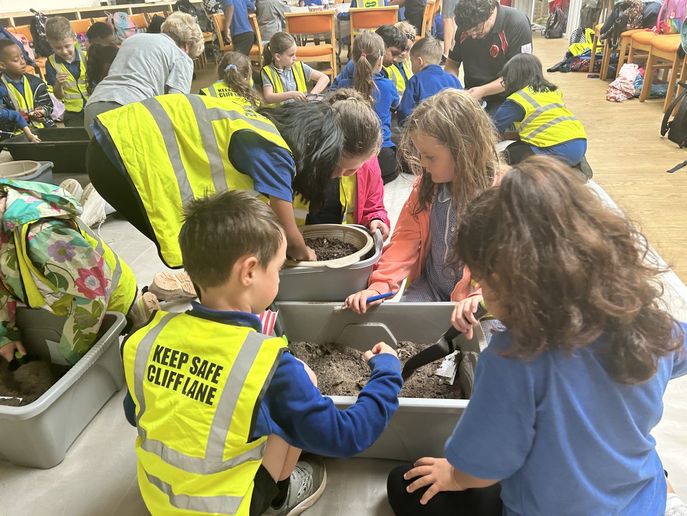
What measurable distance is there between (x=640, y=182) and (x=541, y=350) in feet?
8.78

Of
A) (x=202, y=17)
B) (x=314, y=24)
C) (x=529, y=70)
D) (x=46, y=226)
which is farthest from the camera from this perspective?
(x=202, y=17)

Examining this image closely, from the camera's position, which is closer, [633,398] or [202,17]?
[633,398]

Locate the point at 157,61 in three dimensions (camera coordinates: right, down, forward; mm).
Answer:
(-945, -998, 2514)

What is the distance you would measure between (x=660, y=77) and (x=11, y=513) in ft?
19.7

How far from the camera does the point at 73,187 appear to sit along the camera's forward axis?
264 centimetres

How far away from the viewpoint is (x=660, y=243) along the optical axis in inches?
82.4

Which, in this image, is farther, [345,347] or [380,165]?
[380,165]

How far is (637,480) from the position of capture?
722mm

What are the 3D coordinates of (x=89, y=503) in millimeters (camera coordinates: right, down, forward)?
(-632, 609, 1230)

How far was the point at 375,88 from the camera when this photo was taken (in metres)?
3.01

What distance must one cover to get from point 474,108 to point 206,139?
747 millimetres

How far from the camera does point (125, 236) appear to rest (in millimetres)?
2613

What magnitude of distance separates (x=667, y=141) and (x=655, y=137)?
95mm

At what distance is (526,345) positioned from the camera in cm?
64

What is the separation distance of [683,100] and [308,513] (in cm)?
355

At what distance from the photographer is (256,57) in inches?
193

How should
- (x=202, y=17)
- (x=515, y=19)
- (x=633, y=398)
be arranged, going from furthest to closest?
(x=202, y=17) → (x=515, y=19) → (x=633, y=398)

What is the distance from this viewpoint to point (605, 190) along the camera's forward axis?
272cm

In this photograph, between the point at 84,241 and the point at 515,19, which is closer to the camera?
the point at 84,241

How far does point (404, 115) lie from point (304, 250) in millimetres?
2062

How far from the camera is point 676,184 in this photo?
9.04 ft

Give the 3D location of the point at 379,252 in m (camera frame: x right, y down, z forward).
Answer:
(0.12, -0.02, 1.61)
